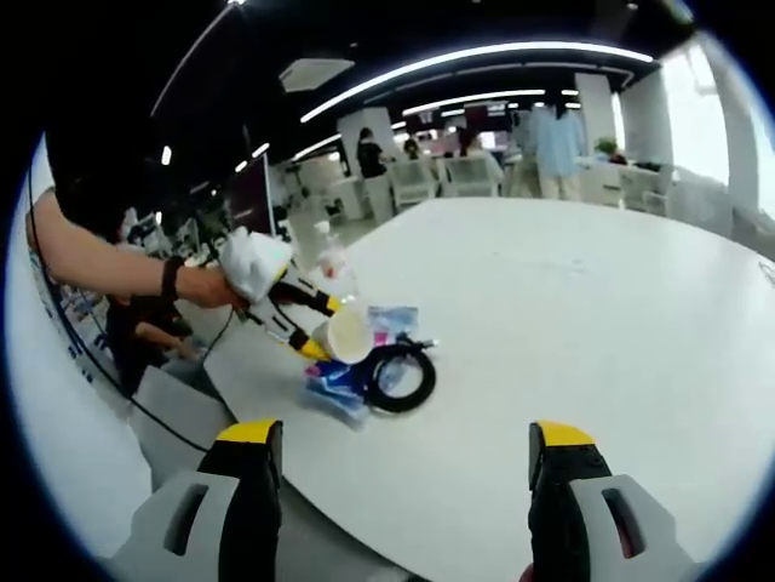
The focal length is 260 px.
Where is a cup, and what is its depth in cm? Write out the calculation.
Location: (345, 336)
Edge pixels: (331, 318), (367, 354)
Apparent span = √((367 − 331)² + (354 − 318)²) = 51 px
Actual span ≈ 6.7 cm
Depth = focal length × actual span / apparent span = 260 × 6.7 / 51 = 34.2 cm
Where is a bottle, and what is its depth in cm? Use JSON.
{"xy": [332, 260], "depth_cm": 49.3}
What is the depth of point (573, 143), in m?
1.57
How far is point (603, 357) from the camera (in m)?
0.27
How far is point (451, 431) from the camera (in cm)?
26.0
